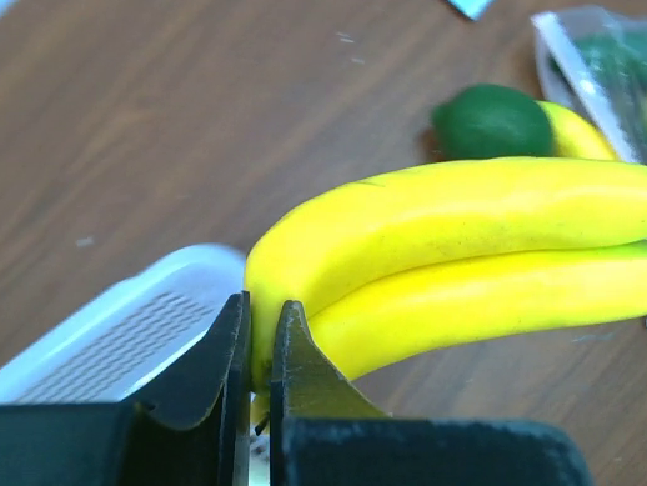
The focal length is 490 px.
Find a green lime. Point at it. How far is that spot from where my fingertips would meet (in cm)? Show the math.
Where the fingertips would meet: at (267, 307), depth ≈ 14.8 cm
Green lime: at (490, 121), depth ≈ 32.5 cm
Ahead = object depth - fingertip depth = 32.5 - 14.8 = 17.7 cm
Right of the fingertips ≈ 14.0 cm
Down from the fingertips ≈ -9.5 cm
Straight-line distance = √(ahead² + right² + down²) = √(17.7² + 14.0² + (-9.5)²) = 24.5 cm
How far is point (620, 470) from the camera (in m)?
0.347
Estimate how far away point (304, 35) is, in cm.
40.4
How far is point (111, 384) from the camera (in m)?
0.356
